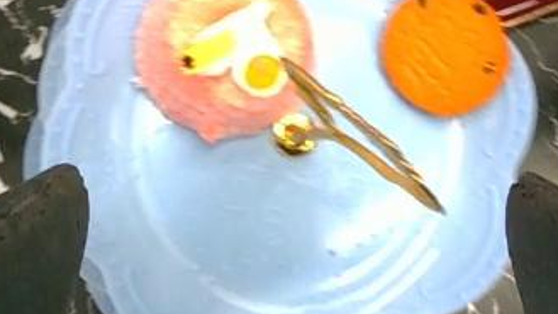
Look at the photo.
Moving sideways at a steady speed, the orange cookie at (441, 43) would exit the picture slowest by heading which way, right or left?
Left.
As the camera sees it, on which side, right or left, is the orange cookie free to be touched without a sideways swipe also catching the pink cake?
Right.
